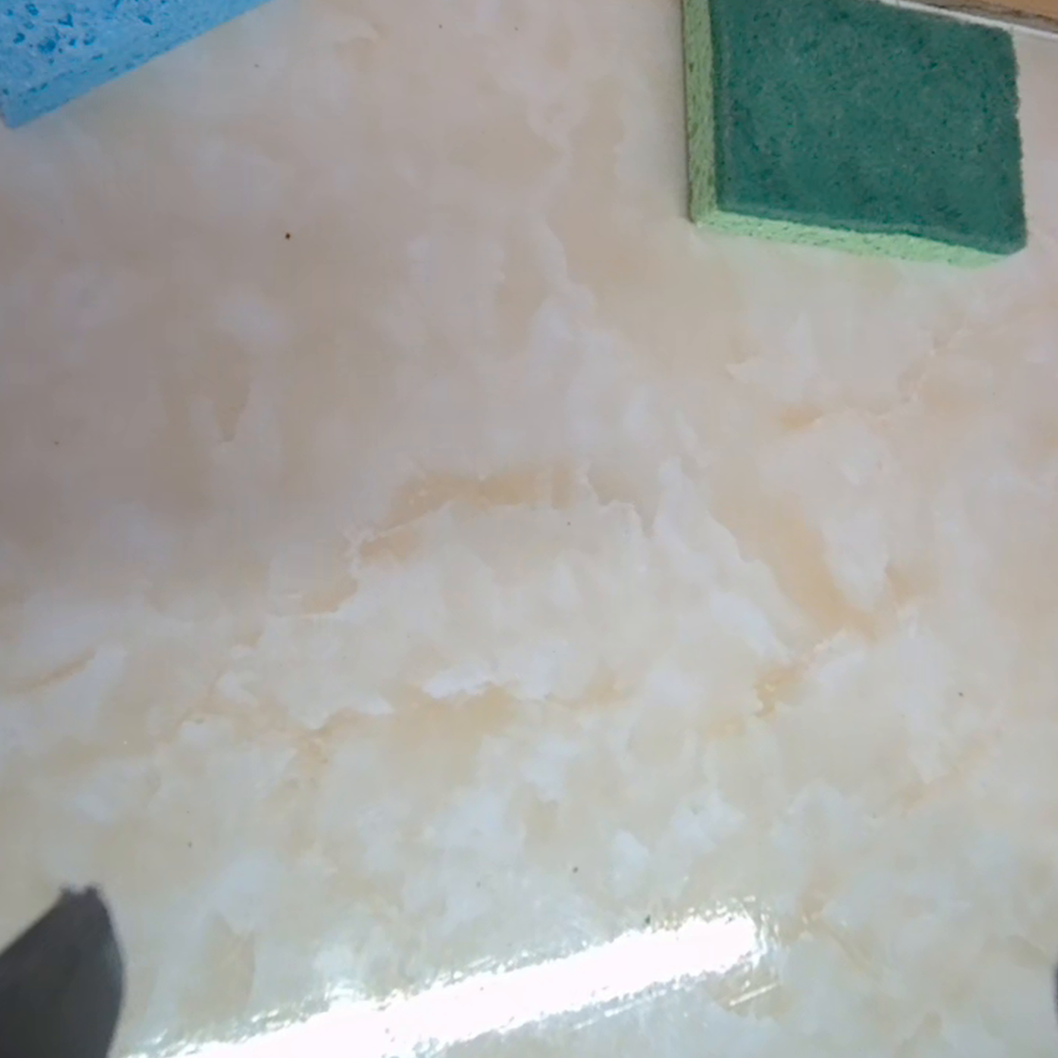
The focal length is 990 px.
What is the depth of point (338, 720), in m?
0.23
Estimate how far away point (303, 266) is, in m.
0.24
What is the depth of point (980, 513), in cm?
31.7
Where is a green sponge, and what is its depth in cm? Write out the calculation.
Location: (847, 99)
Edges: (835, 245), (873, 1)
Apparent size = sqrt((873 - 835)^2 + (245 - 1)^2) = 247 px
Actual size ≈ 7.5 cm
Depth = focal length * actual size / apparent size = 990 * 7.5 / 247 = 30.1 cm
